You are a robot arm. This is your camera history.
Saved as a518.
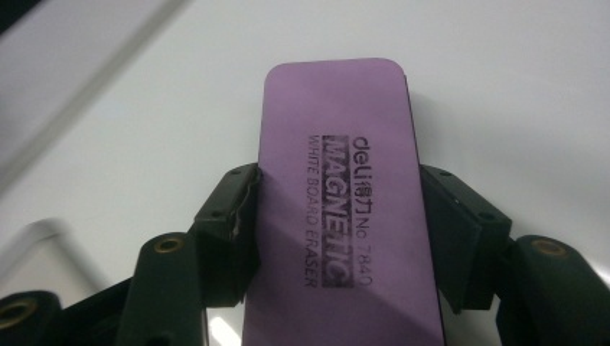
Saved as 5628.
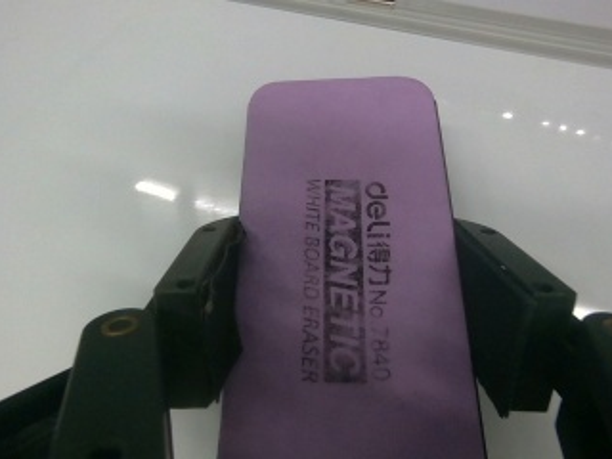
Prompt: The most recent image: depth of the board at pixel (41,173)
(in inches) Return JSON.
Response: {"result_in": 5.6}

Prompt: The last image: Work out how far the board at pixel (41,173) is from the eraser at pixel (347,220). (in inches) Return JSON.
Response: {"result_in": 4.5}

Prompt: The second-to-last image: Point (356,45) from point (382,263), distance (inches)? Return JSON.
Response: {"result_in": 4.7}

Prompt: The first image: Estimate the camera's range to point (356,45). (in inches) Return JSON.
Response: {"result_in": 6.2}

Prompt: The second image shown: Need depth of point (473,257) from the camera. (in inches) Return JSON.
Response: {"result_in": 3.1}

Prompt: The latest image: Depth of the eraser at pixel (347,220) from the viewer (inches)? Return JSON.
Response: {"result_in": 3.4}

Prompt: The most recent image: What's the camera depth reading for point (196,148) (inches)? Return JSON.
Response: {"result_in": 5.6}

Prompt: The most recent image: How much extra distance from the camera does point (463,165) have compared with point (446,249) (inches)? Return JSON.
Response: {"result_in": 2.0}

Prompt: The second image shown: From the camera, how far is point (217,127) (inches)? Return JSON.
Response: {"result_in": 5.7}

